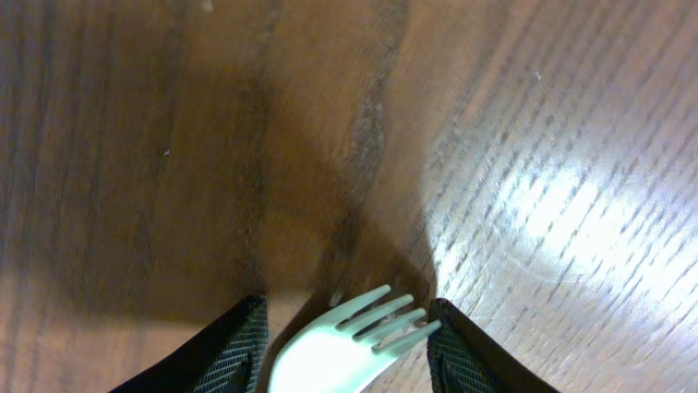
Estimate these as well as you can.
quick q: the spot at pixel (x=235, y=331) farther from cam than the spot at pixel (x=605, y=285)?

No.

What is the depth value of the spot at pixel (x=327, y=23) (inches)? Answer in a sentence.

The image puts the spot at pixel (x=327, y=23) at a depth of 2.9 inches.

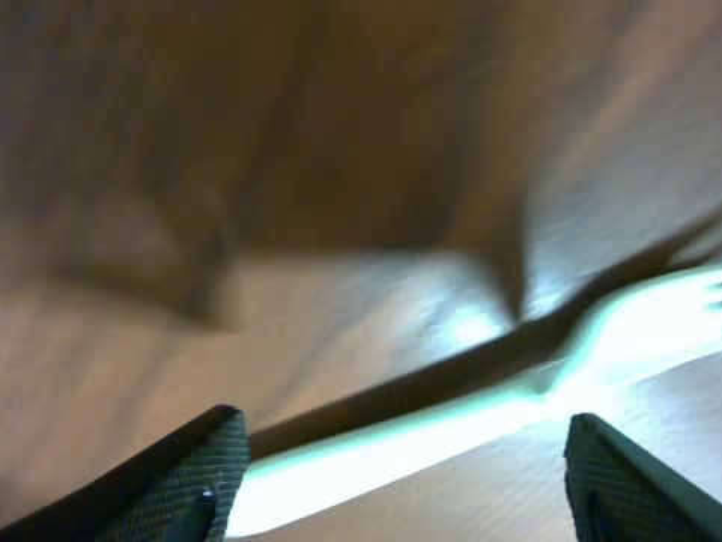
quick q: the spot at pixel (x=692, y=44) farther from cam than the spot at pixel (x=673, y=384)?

No.

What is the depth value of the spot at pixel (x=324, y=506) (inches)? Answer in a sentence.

The image puts the spot at pixel (x=324, y=506) at a depth of 5.4 inches.

